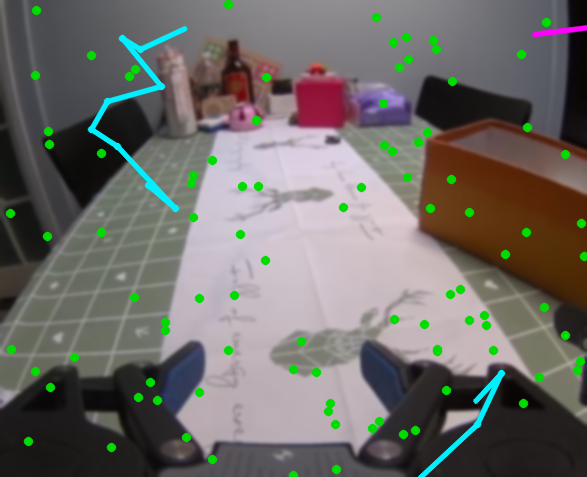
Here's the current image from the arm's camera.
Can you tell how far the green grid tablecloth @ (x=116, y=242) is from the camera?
approximately 435 millimetres
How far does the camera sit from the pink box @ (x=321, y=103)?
approximately 821 millimetres
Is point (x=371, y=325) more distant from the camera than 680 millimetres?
nope
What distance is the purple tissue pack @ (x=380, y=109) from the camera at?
approximately 826 millimetres
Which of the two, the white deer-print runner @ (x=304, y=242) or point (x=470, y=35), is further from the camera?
point (x=470, y=35)
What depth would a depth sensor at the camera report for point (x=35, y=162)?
approximately 1067 millimetres
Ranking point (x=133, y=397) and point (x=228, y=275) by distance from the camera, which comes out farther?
point (x=228, y=275)
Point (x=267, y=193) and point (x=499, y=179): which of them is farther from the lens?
point (x=267, y=193)
